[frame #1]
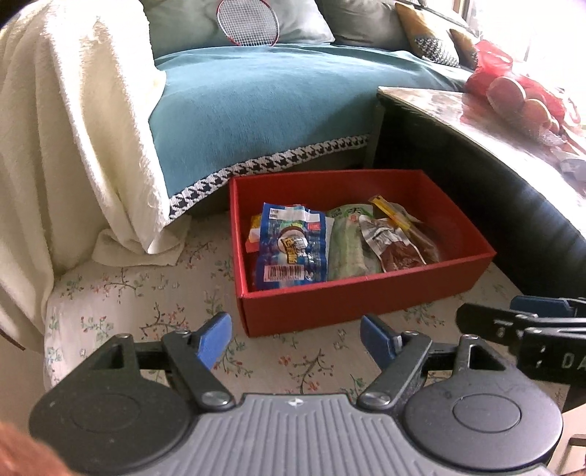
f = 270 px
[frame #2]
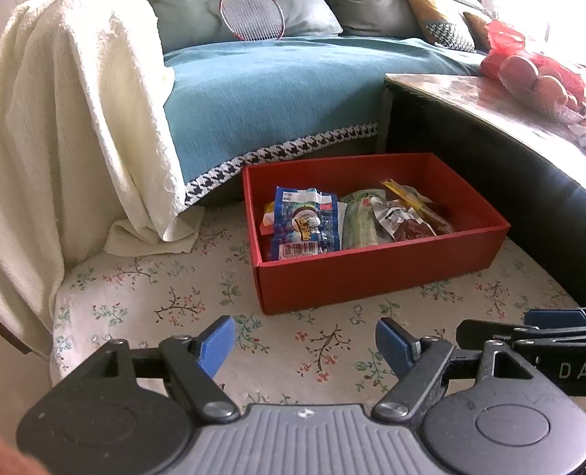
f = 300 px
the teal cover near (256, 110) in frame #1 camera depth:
0.30 m
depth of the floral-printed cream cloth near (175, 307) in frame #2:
0.29 m
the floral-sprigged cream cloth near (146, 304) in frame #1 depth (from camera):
0.27 m
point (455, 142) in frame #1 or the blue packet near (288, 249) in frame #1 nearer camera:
The blue packet near (288, 249) in frame #1
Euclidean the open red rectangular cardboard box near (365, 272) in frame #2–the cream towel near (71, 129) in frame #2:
0.33 m
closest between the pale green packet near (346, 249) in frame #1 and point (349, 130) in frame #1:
The pale green packet near (346, 249) in frame #1
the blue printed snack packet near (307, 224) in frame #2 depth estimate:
0.30 m
